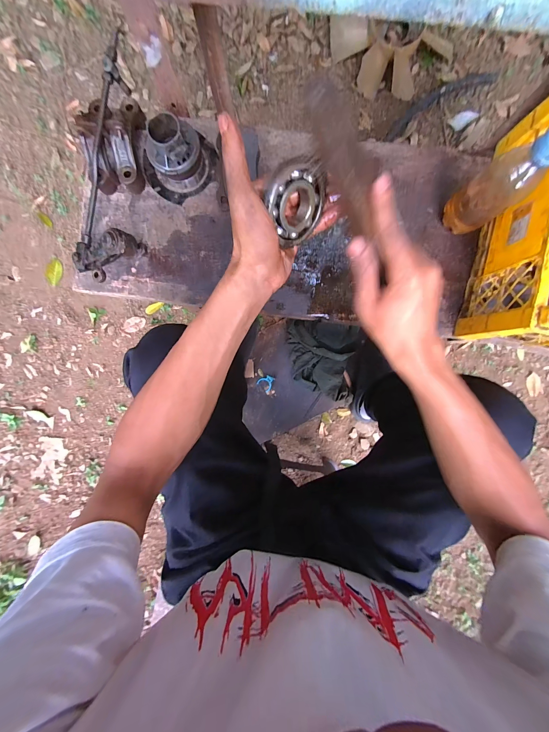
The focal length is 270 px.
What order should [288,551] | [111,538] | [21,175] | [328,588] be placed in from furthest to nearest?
1. [21,175]
2. [288,551]
3. [328,588]
4. [111,538]

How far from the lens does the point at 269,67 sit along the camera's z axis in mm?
799

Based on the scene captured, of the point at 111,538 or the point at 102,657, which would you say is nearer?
the point at 102,657

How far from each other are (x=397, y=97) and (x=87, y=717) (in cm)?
125.8

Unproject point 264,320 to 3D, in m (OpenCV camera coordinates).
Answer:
(-0.031, -0.142, 0.830)

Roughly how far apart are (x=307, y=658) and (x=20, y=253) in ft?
3.720

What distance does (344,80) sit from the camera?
31.15 inches

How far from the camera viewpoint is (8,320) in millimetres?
809

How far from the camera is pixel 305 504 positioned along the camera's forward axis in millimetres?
420

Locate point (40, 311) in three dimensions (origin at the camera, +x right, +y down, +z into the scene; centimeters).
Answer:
(-70.5, -16.3, 81.0)

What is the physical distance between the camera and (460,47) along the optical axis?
77.9 cm

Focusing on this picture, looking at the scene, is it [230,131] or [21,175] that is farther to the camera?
[21,175]

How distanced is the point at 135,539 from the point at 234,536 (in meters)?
0.197

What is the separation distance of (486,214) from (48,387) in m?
1.115

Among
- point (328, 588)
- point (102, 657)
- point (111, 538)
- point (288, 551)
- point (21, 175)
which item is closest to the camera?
point (102, 657)

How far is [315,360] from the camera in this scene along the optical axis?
2.661ft

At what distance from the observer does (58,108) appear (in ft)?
2.504

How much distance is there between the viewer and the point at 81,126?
1.142 ft

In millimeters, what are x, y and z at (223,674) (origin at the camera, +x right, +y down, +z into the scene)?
(-35, 214, 187)

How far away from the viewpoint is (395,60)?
2.553 ft

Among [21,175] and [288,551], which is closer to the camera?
[288,551]

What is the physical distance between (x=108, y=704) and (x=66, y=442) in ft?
2.836

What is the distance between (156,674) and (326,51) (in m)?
1.294
